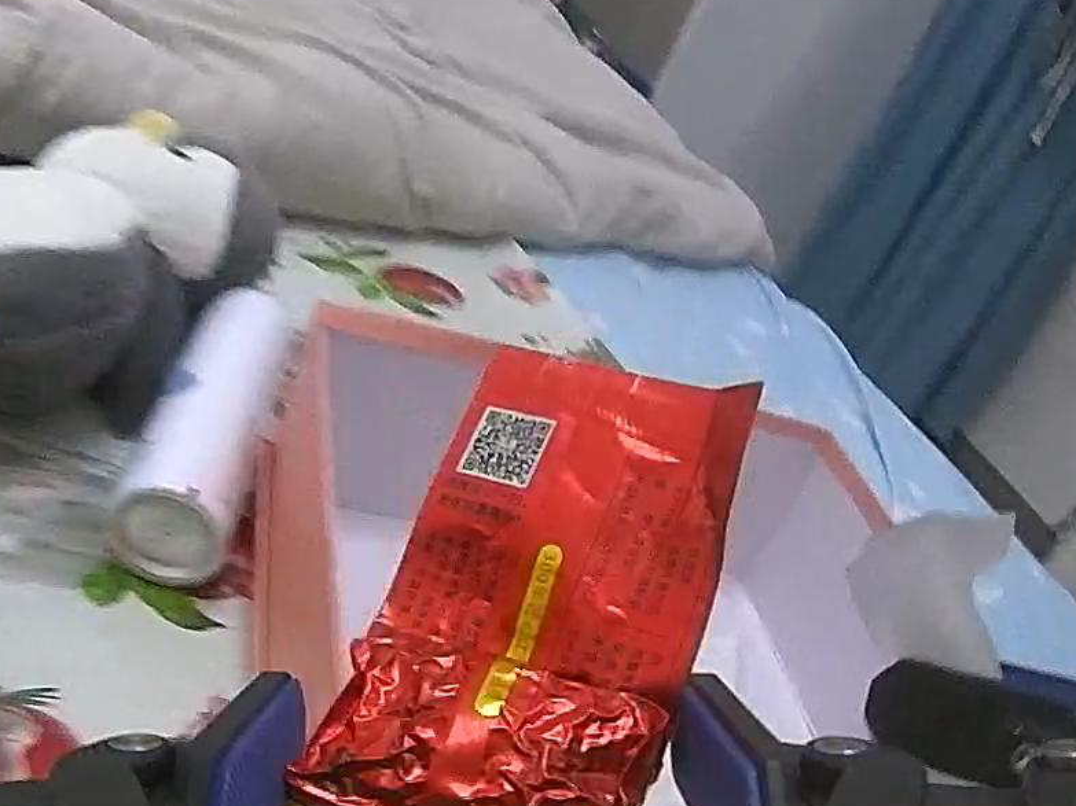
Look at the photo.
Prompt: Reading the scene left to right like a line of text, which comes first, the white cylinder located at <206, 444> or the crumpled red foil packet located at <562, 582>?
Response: The white cylinder

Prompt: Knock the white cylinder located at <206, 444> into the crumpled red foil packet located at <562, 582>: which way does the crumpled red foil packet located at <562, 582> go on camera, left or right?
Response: Right

